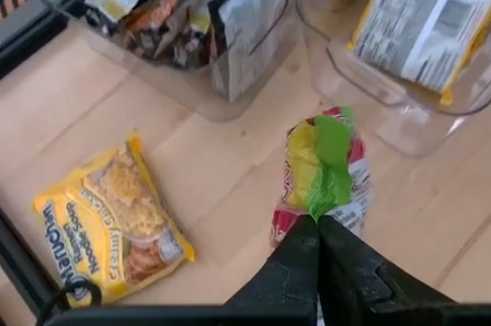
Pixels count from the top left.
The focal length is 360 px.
Let's figure out how wide the yellow Maruchan packet at [120, 246] is.
a) 168 mm
b) 102 mm
=> b
